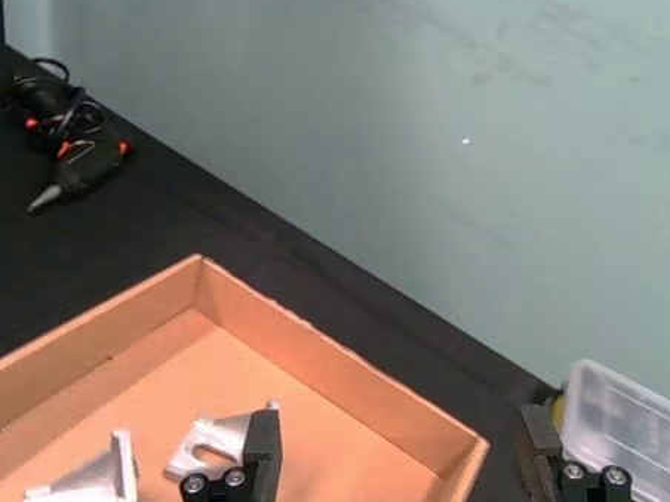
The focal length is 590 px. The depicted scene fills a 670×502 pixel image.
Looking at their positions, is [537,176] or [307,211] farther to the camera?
[307,211]

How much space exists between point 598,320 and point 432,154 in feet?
0.89

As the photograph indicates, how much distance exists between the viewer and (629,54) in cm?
54.7

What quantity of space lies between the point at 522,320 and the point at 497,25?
0.35m

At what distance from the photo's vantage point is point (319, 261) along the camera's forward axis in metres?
0.46

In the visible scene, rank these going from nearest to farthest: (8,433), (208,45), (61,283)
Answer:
1. (8,433)
2. (61,283)
3. (208,45)

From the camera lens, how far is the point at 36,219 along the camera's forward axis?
0.40 metres

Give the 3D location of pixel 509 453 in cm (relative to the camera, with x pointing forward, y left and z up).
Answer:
(36.0, -10.8, -12.5)

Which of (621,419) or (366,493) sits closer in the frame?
(366,493)

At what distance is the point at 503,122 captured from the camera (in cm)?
63.7

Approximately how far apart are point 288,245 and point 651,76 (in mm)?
388

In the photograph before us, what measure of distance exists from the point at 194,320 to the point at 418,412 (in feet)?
0.48

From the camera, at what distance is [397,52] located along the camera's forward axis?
0.67 metres

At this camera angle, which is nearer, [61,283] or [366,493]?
[366,493]

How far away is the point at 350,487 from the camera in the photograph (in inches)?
12.03

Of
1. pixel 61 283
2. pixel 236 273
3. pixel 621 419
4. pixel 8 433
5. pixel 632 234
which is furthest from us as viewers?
pixel 632 234

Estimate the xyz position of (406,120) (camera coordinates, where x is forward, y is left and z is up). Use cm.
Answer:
(69.8, -8.7, 15.8)

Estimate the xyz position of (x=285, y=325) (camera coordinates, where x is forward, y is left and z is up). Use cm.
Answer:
(34.4, 2.9, -4.3)

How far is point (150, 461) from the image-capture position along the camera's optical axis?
0.28m

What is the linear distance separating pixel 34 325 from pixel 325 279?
19.7 cm

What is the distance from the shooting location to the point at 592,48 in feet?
1.85

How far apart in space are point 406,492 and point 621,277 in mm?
430

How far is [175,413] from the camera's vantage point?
0.31 m
